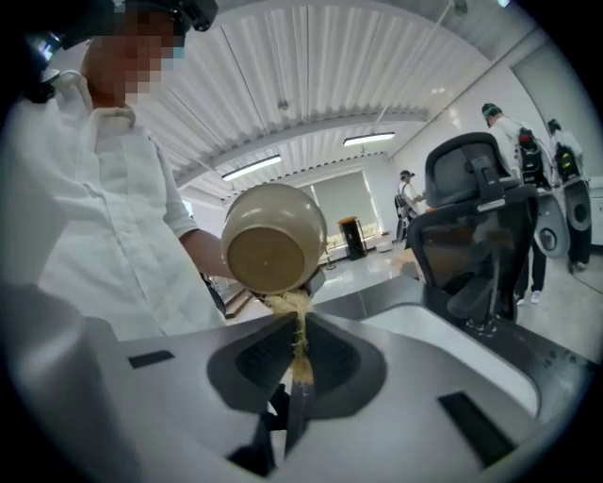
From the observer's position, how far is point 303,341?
0.101 m

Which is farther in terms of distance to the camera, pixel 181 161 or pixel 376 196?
pixel 376 196

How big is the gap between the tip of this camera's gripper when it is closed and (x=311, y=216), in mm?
77

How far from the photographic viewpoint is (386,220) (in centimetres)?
384.3

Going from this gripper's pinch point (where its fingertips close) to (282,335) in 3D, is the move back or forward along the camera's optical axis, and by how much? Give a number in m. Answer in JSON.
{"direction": "back", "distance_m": 0.021}

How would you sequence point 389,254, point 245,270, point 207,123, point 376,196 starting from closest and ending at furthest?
point 245,270, point 207,123, point 389,254, point 376,196

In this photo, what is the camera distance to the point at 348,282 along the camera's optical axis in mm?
2561

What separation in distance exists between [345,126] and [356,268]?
111.98 inches

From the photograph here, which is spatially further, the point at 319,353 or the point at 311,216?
the point at 311,216

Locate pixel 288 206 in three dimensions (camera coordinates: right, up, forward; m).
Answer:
(-0.012, 0.029, 0.110)

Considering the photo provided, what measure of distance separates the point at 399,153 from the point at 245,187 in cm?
457.9

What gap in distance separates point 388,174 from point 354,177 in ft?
3.597

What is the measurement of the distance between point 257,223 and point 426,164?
21.68 inches

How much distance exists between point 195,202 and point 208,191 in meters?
0.476

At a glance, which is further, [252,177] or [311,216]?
[252,177]

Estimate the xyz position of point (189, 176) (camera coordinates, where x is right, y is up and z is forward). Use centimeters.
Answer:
(-217.0, 124.5, 214.5)

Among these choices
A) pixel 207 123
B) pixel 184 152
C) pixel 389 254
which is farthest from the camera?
pixel 389 254

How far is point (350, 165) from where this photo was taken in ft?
12.437

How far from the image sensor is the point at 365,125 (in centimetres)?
209.6

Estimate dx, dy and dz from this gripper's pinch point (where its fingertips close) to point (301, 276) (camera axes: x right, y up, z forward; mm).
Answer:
(6, 23, 13)

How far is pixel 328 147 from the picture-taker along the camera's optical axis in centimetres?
296.8

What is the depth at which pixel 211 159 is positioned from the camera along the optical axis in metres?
2.132

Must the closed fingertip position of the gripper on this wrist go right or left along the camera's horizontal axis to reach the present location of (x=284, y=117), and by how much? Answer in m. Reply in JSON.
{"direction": "left", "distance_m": 0.295}

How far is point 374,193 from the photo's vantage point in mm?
3829

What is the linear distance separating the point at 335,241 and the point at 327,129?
283.1cm

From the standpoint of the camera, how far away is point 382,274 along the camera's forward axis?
2.338 meters

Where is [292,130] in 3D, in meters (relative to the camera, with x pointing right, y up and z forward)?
(-0.191, 1.911, 2.069)
